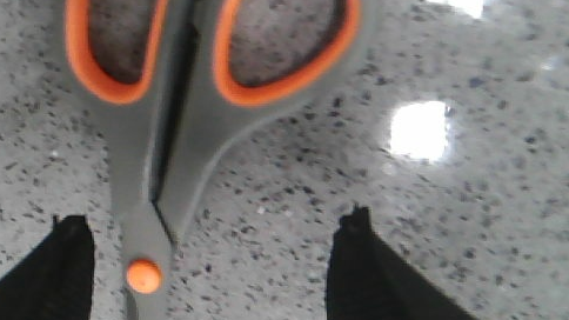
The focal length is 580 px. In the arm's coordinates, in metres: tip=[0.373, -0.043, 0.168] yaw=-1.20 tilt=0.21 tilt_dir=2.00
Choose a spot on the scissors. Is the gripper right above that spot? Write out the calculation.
Scissors: at (167, 124)
Going straight down, the gripper lands at: (248, 147)
Error right in the picture ≈ -0.021 m
Error up in the picture ≈ 0.009 m
Picture right, in the arm's axes = (cos(yaw), sin(yaw)) = (cos(-1.20), sin(-1.20)) = (0.362, -0.932)
Picture up, in the arm's axes = (-sin(yaw), cos(yaw)) = (0.932, 0.362)
Move = error right × picture right + error up × picture up = -0.021 × (0.362, -0.932) + 0.009 × (0.932, 0.362) = (0.001, 0.023) m
Target = tip + move = (0.373, -0.043) + (0.001, 0.023) = (0.374, -0.020) m
Distance to move = √(0.001² + 0.023²) = 0.023 m
Lined up (within 0.02 m)? 0.023 ≥ 0.02, so no
